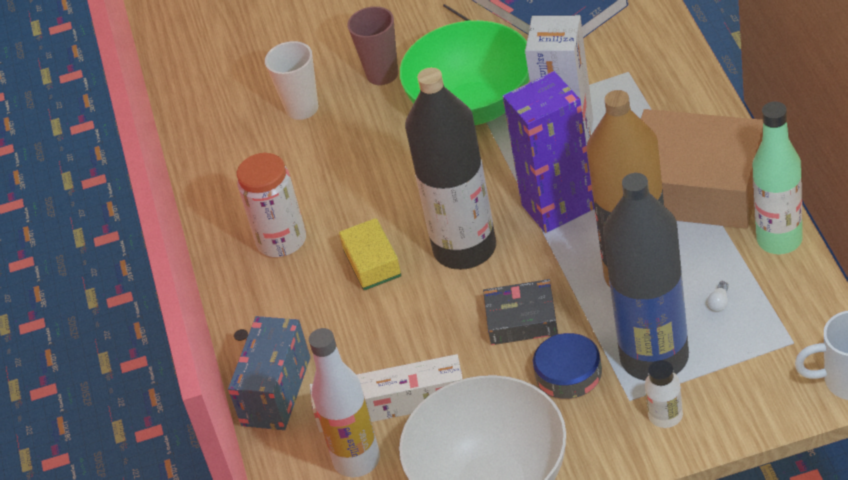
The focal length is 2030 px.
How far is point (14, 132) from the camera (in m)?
4.17
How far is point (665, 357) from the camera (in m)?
2.50
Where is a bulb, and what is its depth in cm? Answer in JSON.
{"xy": [718, 297], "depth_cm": 257.7}
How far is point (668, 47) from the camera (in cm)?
295.5
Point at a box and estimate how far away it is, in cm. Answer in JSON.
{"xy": [707, 165], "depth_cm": 267.5}
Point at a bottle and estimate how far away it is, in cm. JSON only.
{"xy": [663, 395], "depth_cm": 243.8}
